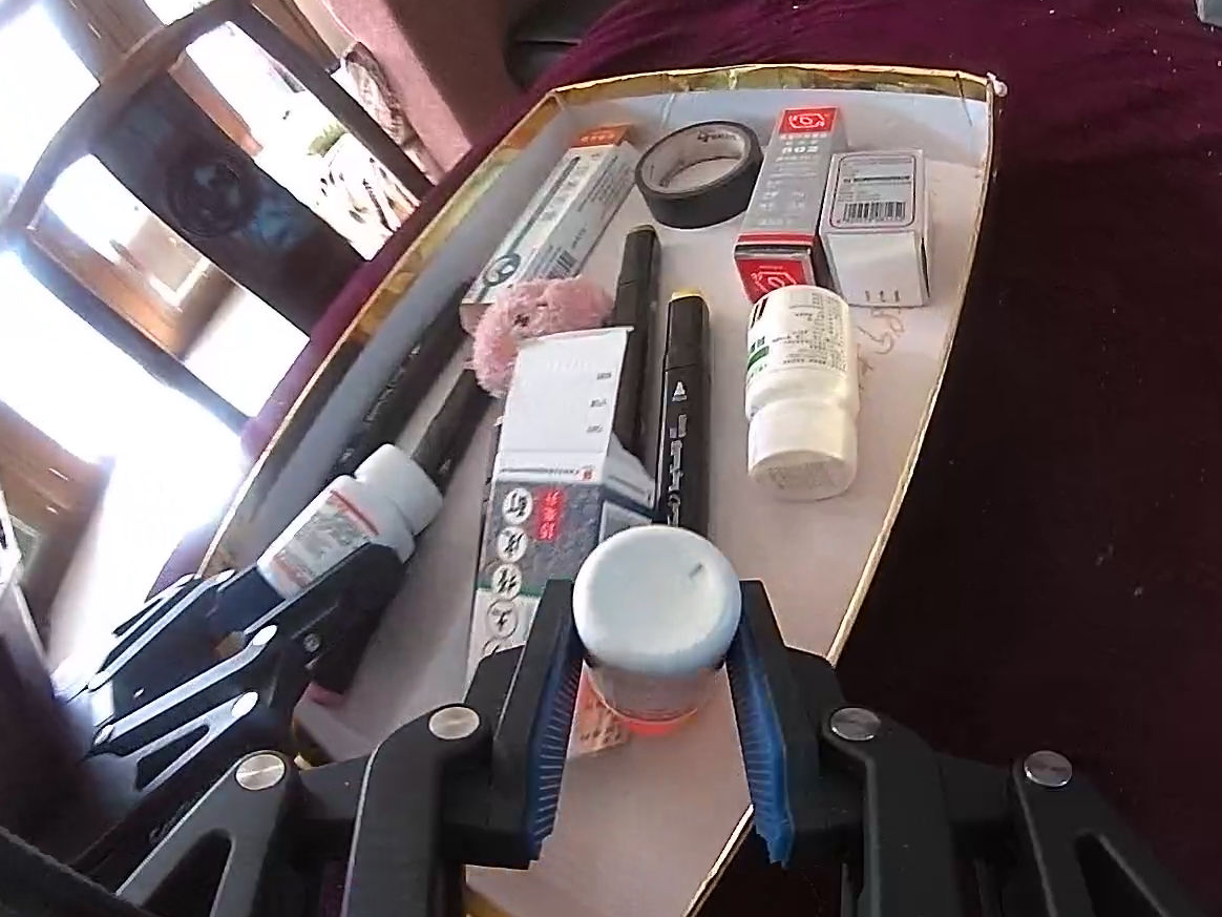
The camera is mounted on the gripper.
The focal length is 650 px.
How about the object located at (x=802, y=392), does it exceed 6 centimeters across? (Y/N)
N
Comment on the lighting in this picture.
The left side is overexposed by bright light, while the cloth on the right is very dark.
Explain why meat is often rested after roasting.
Resting lets the juices redistribute and thicken, so less liquid runs out when the meat is cut.
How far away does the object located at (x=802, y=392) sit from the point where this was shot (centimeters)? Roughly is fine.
16 centimeters
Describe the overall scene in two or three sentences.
A shallow box lid with gold edges sits on a dark maroon cloth and holds small cartons, white bottles, black markers and other odds and ends. A black gripper with blue pads is holding a small white-capped container over it, and another gripper is at a white bottle on the left. Wooden furniture and bright light are visible in the upper left.
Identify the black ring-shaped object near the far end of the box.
A roll of black tape.
